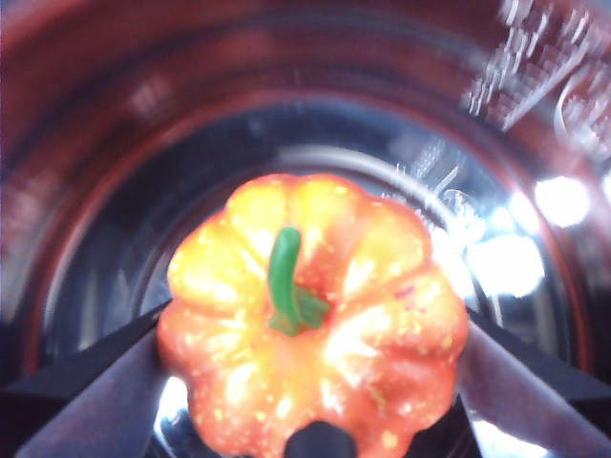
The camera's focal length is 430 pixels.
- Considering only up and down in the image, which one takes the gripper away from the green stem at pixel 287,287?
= down
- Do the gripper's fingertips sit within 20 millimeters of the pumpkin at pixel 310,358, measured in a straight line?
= no
